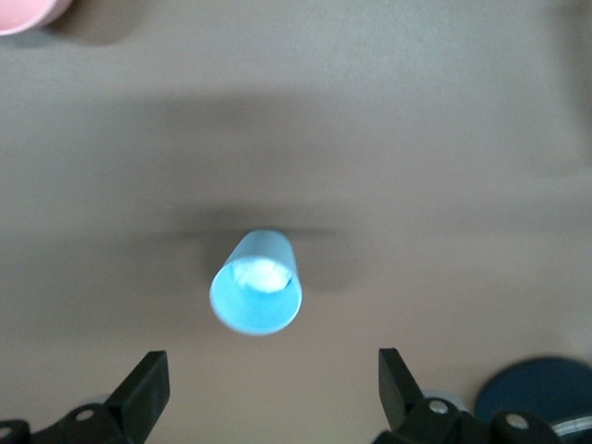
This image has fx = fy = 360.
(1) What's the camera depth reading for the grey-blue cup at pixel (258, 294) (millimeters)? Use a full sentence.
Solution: The grey-blue cup at pixel (258, 294) sits 357 mm from the camera.
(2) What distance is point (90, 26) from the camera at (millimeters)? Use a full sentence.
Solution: The depth of point (90, 26) is 299 mm.
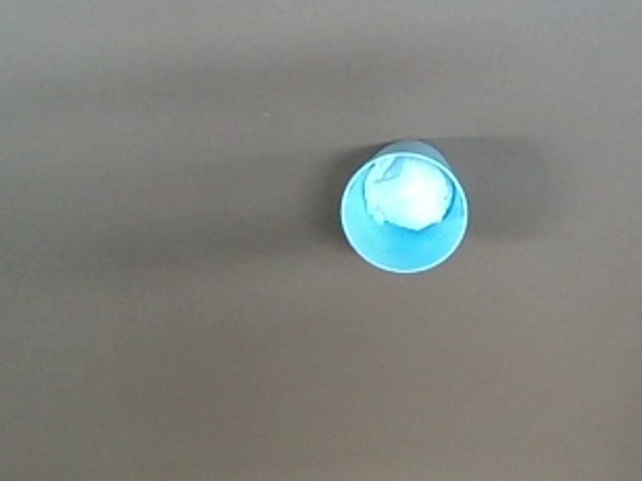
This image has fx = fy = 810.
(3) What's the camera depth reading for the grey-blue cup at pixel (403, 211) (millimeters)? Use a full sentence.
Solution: The grey-blue cup at pixel (403, 211) sits 547 mm from the camera.
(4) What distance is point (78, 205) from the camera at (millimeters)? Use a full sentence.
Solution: The depth of point (78, 205) is 609 mm.
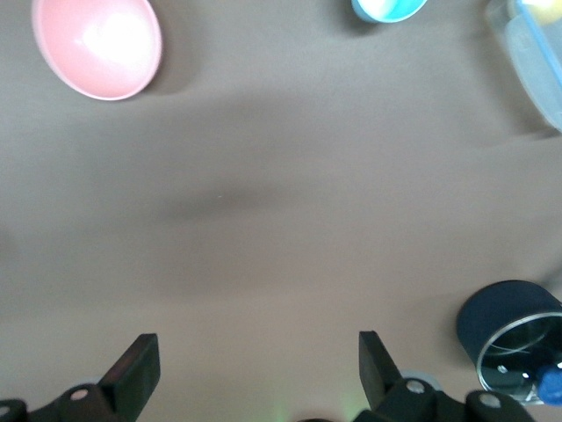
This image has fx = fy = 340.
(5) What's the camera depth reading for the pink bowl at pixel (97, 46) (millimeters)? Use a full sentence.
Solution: The pink bowl at pixel (97, 46) sits 411 mm from the camera.
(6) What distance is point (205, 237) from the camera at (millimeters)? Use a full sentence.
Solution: The depth of point (205, 237) is 518 mm.
